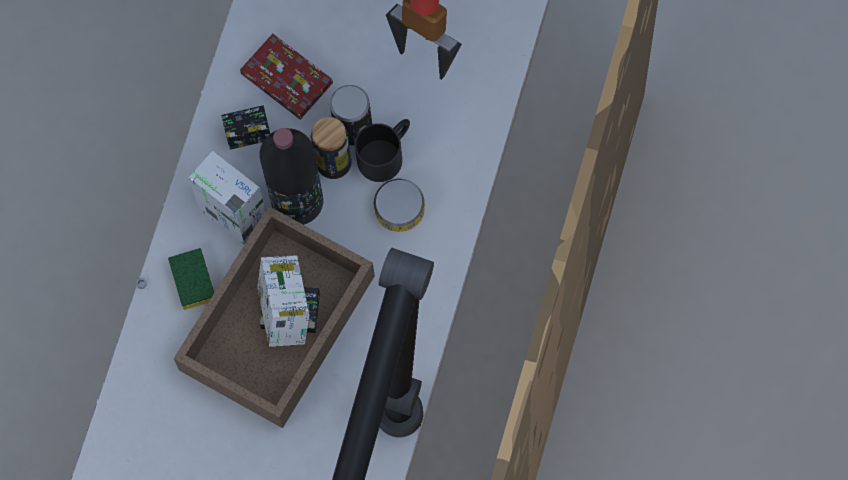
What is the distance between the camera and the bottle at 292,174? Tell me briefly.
About 414 cm.
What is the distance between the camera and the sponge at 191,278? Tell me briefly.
About 432 cm.
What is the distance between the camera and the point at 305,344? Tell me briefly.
About 430 cm.
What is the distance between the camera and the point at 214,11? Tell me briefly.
About 533 cm.
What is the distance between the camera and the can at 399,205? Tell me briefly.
About 434 cm.
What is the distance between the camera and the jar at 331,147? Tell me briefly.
About 425 cm.
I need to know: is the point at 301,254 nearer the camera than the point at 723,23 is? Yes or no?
yes
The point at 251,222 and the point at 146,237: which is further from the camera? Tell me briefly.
The point at 146,237.
